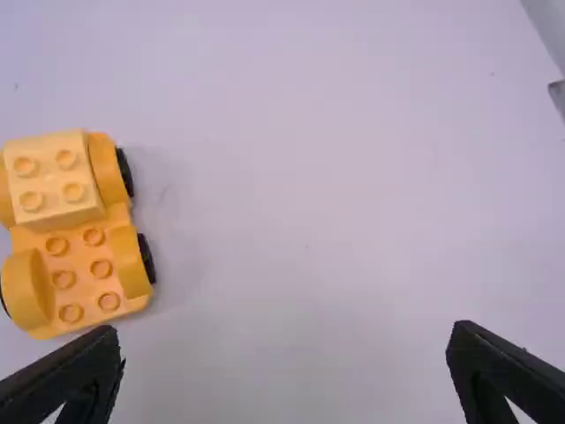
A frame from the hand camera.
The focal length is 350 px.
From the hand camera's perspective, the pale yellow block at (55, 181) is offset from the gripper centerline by 0.021 metres up.
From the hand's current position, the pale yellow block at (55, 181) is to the left.
